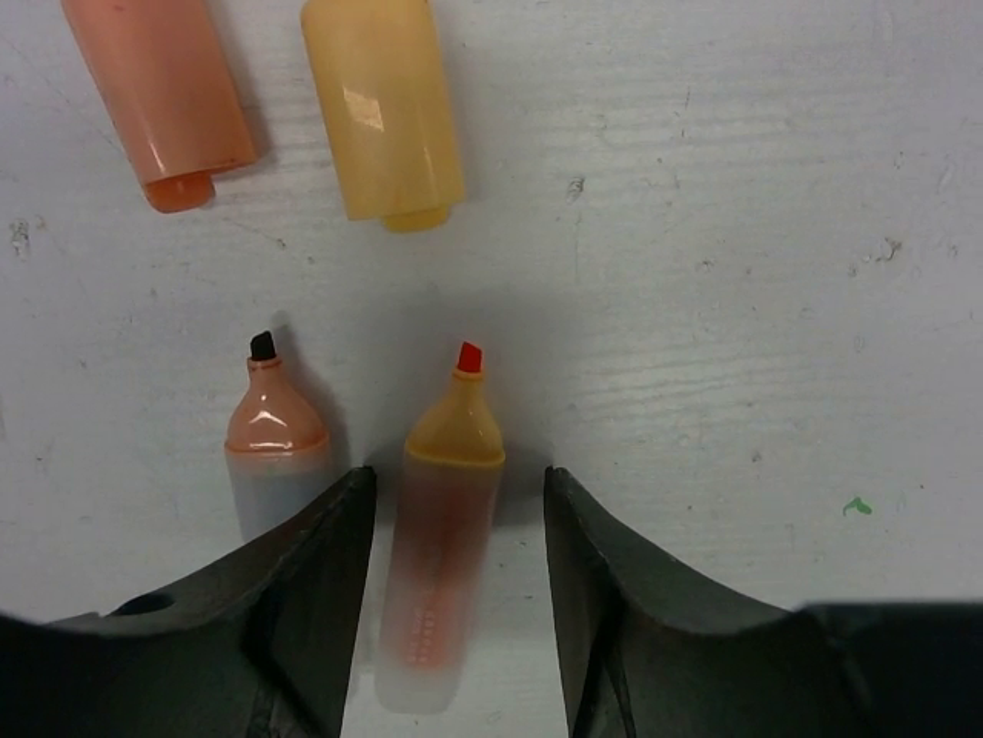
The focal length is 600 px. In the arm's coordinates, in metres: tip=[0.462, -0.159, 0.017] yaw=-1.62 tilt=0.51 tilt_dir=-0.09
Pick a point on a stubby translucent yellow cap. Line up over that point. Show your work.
Stubby translucent yellow cap: pixel (384, 108)
Going straight down, the gripper lands at: (468, 472)
Gap right in the image ≈ -0.014 m
Gap up in the image ≈ 0.080 m
Image right, in the arm's axes = (cos(yaw), sin(yaw)) = (cos(-1.62), sin(-1.62)) = (-0.049, -0.999)
Image up, in the arm's axes = (-sin(yaw), cos(yaw)) = (0.999, -0.049)
Move = gap right · image right + gap up · image up = -0.014 · (-0.049, -0.999) + 0.080 · (0.999, -0.049) = (0.081, 0.010) m
Goal = tip + move = (0.462, -0.159) + (0.081, 0.010) = (0.543, -0.149) m
Distance to move = √(0.081² + 0.010²) = 0.082 m
Lined up already (within 0.02 m)? 0.082 ≥ 0.02, so no
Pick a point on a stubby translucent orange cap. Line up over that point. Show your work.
Stubby translucent orange cap: pixel (169, 100)
Going straight down, the gripper lands at: (468, 472)
Gap right in the image ≈ -0.051 m
Gap up in the image ≈ 0.082 m
Image right, in the arm's axes = (cos(yaw), sin(yaw)) = (cos(-1.62), sin(-1.62)) = (-0.049, -0.999)
Image up, in the arm's axes = (-sin(yaw), cos(yaw)) = (0.999, -0.049)
Move = gap right · image right + gap up · image up = -0.051 · (-0.049, -0.999) + 0.082 · (0.999, -0.049) = (0.084, 0.047) m
Goal = tip + move = (0.462, -0.159) + (0.084, 0.047) = (0.546, -0.112) m
Distance to move = √(0.084² + 0.047²) = 0.096 m
Lined up already (within 0.02 m)? 0.096 ≥ 0.02, so no
